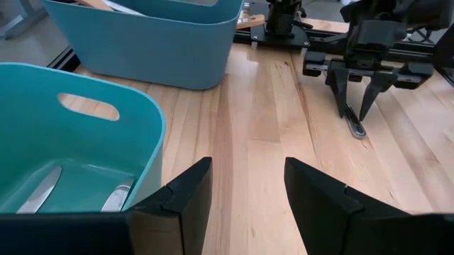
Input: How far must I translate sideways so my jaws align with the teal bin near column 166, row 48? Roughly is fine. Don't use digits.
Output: Left: ten centimetres.
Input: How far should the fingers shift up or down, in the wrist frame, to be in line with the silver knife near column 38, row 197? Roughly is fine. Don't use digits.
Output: Down: nine centimetres.
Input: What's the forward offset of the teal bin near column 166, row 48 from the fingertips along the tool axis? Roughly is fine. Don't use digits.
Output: Twenty-three centimetres.
